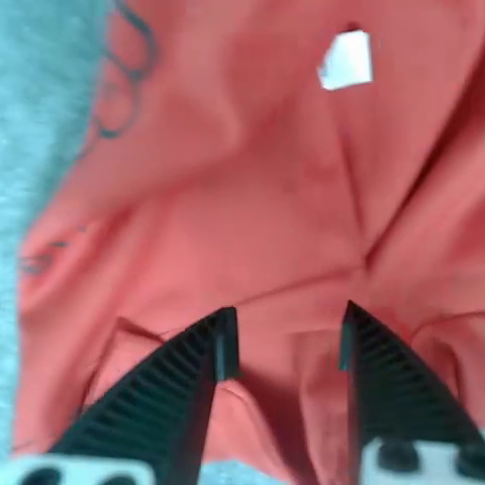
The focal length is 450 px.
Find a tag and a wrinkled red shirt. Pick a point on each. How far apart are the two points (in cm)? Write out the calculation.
Tag: at (347, 61), depth ≈ 14.2 cm
Wrinkled red shirt: at (245, 201), depth ≈ 16.0 cm
Gap in the image plane ≈ 5.3 cm
Depth gap = 16.0 - 14.2 = 1.8 cm
Straight-line distance = √(gap in the image plane² + depth gap²) = √(5.3² + 1.8²) = 5.6 cm
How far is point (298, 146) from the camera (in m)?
0.154
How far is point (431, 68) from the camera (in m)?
0.142
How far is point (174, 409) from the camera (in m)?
0.093
